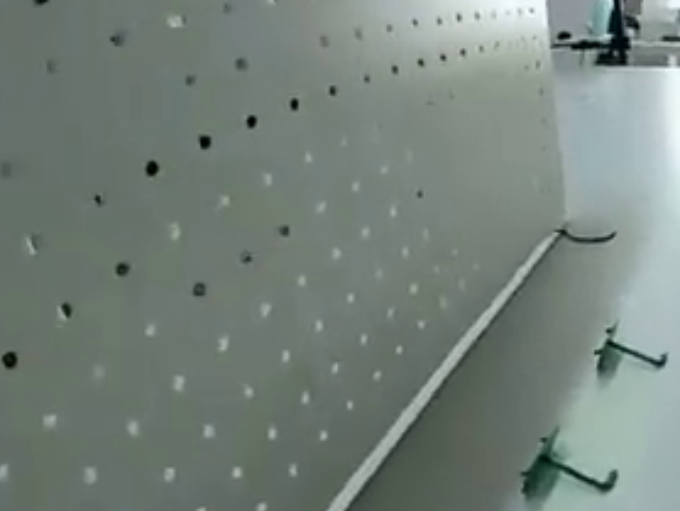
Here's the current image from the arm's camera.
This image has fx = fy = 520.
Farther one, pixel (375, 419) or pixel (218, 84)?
Pixel (375, 419).

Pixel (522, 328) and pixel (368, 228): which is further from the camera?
Pixel (522, 328).

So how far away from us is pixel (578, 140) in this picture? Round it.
80 cm.

